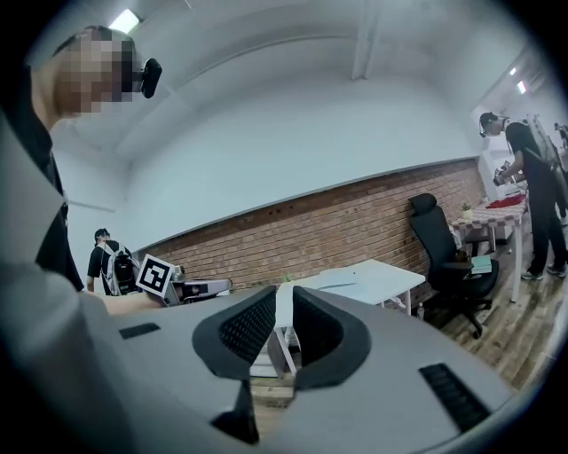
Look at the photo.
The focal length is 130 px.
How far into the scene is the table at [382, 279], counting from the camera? 59.2 cm
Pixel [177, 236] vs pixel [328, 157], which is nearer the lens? Pixel [328, 157]
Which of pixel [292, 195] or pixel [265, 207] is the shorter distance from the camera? Pixel [292, 195]
